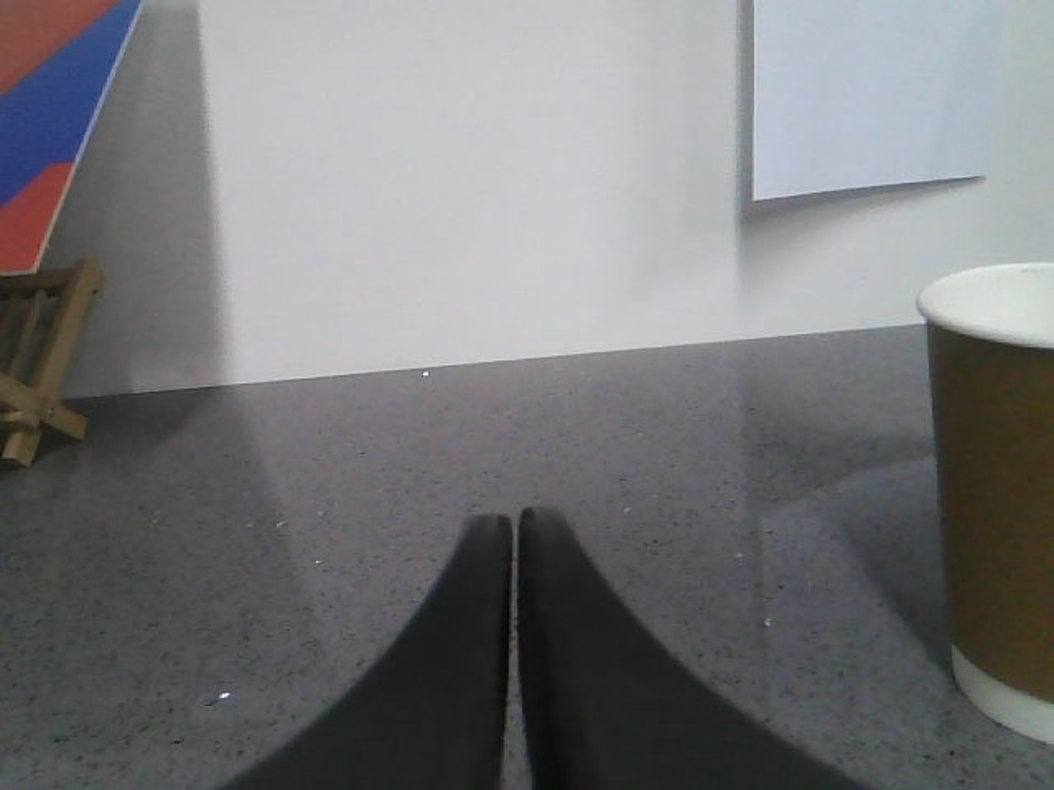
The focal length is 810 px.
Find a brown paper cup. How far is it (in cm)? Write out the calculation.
Pixel: (993, 618)
Edge pixels: (985, 267), (985, 711)
Apparent span = 711 - 267 = 444 px
Real span: about 14.4 cm
Depth = focal length * real span / apparent span = 810 * 14.4 / 444 = 26.3 cm
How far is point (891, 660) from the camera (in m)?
0.289
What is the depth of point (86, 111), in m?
0.472
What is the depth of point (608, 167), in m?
0.632
